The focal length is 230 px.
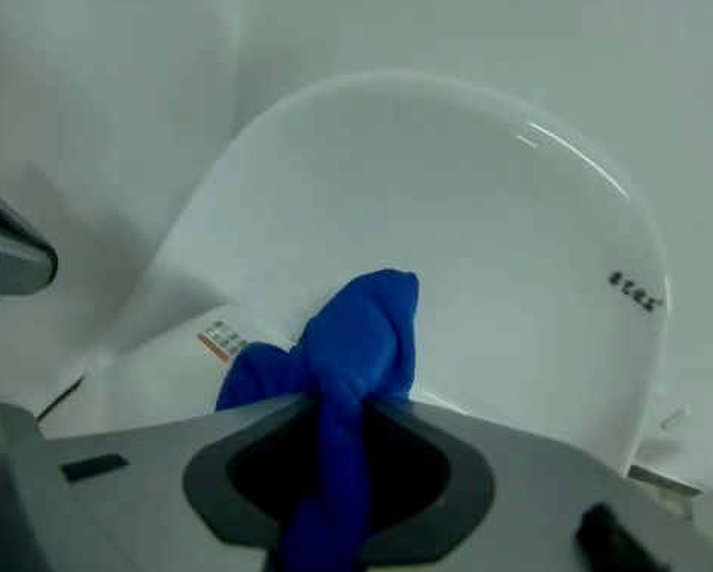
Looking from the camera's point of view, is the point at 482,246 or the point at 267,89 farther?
the point at 267,89

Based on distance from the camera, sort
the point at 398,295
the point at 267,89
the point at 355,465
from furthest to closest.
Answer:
1. the point at 267,89
2. the point at 398,295
3. the point at 355,465

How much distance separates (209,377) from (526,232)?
0.203 m

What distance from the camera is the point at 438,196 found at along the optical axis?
4.88 inches

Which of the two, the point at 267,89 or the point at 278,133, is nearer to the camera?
the point at 278,133

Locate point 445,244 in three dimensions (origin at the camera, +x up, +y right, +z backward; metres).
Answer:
(0.024, 0.053, -0.131)

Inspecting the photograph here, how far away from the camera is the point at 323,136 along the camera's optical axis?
0.408 feet

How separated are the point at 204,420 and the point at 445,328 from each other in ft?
0.450

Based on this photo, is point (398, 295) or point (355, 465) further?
point (398, 295)

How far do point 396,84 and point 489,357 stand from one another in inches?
7.02

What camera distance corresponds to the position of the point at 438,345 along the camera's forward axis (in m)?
0.148

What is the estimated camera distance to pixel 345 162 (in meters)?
0.128

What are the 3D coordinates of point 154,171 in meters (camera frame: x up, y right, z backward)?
(0.233, -0.407, -0.337)

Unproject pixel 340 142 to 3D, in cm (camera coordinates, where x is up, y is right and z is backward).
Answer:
(8.6, -0.9, -12.4)

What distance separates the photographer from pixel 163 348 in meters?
0.123

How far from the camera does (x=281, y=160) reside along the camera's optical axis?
132 mm

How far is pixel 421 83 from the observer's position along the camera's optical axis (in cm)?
10.4

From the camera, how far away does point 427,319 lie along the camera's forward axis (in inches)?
5.72

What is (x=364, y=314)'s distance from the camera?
0.115m

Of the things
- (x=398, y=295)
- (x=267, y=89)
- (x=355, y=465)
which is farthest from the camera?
(x=267, y=89)

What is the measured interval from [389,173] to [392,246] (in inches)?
1.72

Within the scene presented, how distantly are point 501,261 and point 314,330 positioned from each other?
114 mm

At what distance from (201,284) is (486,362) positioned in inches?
8.19
